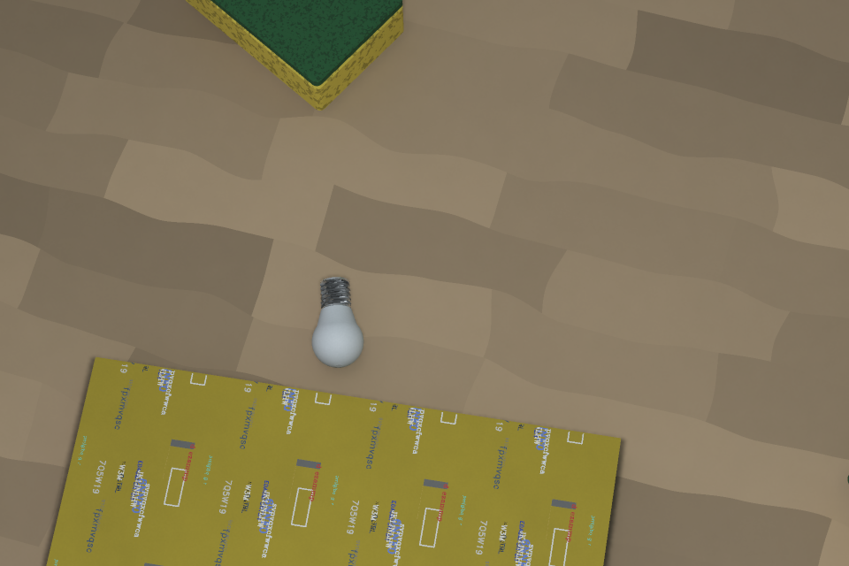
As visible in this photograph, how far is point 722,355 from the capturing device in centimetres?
98.9

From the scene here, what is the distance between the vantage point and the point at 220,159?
1.03m

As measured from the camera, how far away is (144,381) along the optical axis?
0.96m

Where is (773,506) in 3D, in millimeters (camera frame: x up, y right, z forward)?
(-99, 154, 963)

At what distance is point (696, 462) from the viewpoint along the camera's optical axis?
97.1 centimetres

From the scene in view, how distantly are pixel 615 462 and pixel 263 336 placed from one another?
173 millimetres

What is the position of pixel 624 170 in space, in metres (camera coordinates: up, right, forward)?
(0.053, 0.094, 1.023)

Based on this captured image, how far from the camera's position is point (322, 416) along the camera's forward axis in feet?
3.13

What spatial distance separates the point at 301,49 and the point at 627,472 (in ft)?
0.81

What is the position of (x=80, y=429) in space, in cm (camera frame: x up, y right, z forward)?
(-6.4, -15.0, 95.2)

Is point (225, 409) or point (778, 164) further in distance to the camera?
point (778, 164)

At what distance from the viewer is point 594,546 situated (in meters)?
0.93

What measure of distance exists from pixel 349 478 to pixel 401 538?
35 millimetres

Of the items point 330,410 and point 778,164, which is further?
point 778,164

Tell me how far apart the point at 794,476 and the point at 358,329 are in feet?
0.67

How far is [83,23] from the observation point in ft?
3.46

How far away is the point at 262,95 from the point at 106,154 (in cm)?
7.9

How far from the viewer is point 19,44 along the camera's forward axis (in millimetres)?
1052

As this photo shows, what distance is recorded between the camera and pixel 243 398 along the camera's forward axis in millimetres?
957

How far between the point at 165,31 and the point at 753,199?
0.29m
